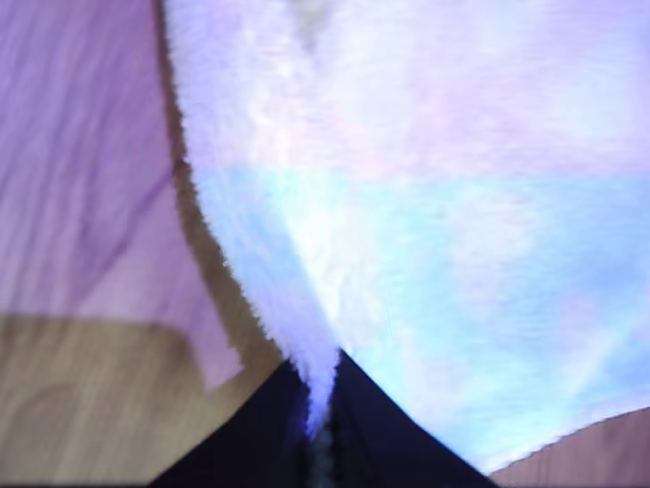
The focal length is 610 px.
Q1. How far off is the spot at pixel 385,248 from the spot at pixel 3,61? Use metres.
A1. Around 0.095 metres, point to point.

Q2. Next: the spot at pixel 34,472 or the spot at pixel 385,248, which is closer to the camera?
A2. The spot at pixel 34,472.

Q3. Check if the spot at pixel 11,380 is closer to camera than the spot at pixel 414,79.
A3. yes

